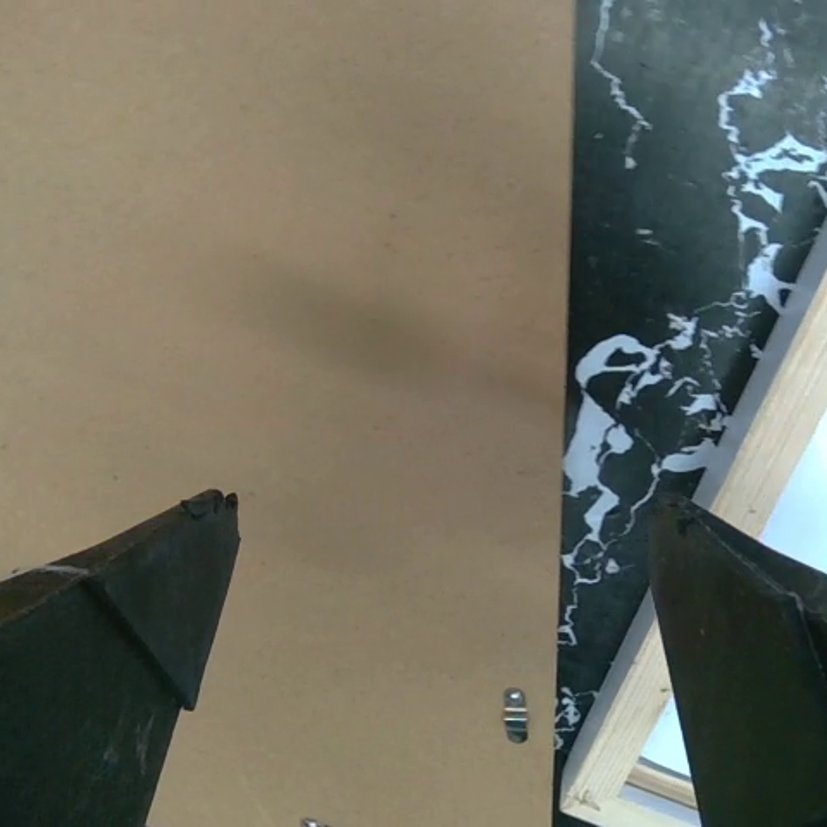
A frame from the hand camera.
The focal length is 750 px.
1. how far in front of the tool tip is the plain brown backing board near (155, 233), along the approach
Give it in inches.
4.1in
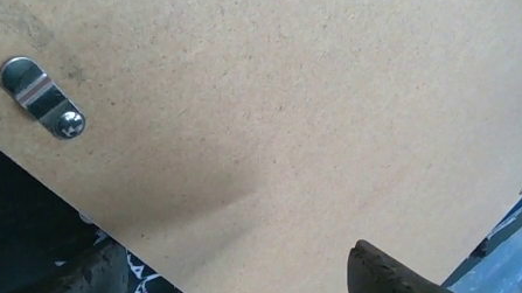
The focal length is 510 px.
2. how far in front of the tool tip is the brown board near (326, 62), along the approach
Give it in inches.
1.8in
